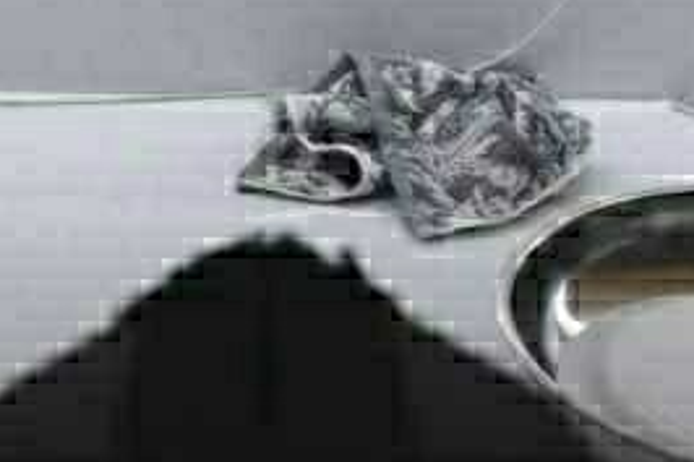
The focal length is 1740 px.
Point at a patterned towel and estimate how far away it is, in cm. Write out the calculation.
Position in the image: (476, 147)
Endpoints: (276, 102), (568, 181)
Size in pixels = √((568 - 276)² + (181 - 102)²) = 302 px
True size ≈ 20.4 cm
Distance = focal length · true size / size in pixels = 1740 · 20.4 / 302 = 117.5 cm
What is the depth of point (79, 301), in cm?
103.5
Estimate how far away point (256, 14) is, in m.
1.25
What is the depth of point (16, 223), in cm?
112.1
